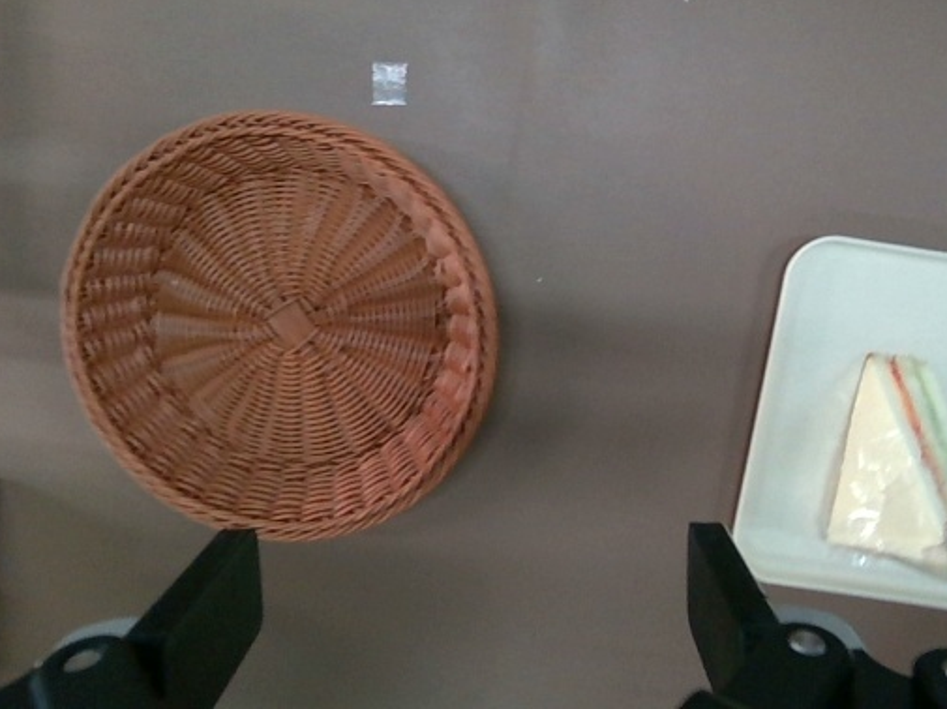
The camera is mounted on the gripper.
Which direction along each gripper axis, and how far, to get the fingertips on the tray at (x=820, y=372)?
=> right 23.3 cm, then down 8.4 cm, then forward 36.1 cm
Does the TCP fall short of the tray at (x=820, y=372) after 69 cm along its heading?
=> no
